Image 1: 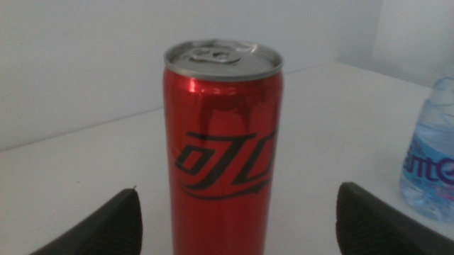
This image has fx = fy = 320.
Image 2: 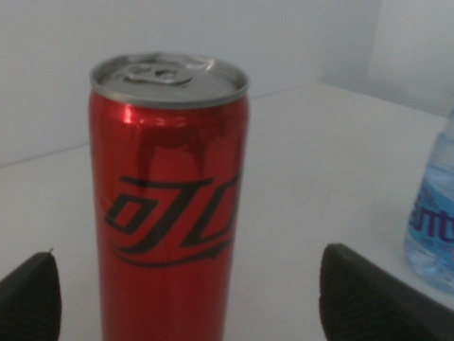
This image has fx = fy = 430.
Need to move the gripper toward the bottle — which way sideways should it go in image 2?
Right.
